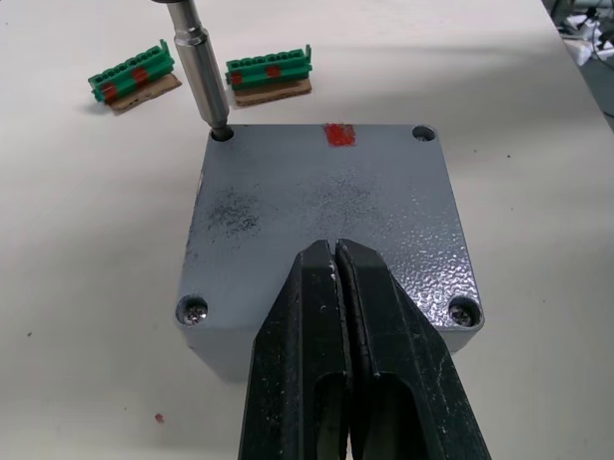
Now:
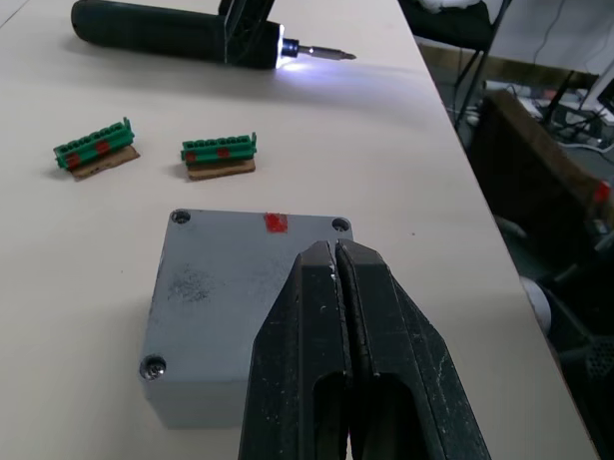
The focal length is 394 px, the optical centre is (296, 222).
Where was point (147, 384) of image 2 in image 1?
[186, 330]
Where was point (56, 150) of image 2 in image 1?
[91, 80]
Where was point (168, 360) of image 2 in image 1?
[209, 302]
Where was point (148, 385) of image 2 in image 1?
[187, 332]
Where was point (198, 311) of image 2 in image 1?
[245, 243]
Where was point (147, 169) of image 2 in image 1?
[190, 97]
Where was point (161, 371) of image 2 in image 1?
[203, 315]
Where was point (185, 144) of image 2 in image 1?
[229, 64]
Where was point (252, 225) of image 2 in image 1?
[309, 139]
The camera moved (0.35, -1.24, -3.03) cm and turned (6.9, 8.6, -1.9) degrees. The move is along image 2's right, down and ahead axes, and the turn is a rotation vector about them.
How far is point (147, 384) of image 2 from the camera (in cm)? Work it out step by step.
Match in image 1: (186, 330)
Lens distortion: small
Corrected for the turn = (186, 330) rotated by (-6.9, -8.6, 1.9) degrees = (108, 386)
Parallax in x = 108 − 147 = -39 px
Pixels from centre = 108 − 296 = -188 px
Depth = (focal length × move right − pixels from centre × move ahead) ÷ parallax = (394 × 0.35 − (-188) × (-3.03)) ÷ (-39) = (137.9 − 569.64) ÷ (-39) = -431.74 ÷ (-39) = 11.1 cm
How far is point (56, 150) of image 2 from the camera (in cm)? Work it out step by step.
Match in image 1: (91, 80)
Lens distortion: small
Corrected for the turn = (91, 80) rotated by (-6.9, -8.6, 1.9) degrees = (23, 113)
Parallax in y = 113 − 150 = -37 px
Pixels from centre = 113 − 222 = -109 px
Depth = (focal length × move down − pixels from centre × move ahead) ÷ parallax = (394 × (-1.24) − (-109) × (-3.03)) ÷ (-37) = (-488.56 − 330.27) ÷ (-37) = -818.83 ÷ (-37) = 22.1 cm
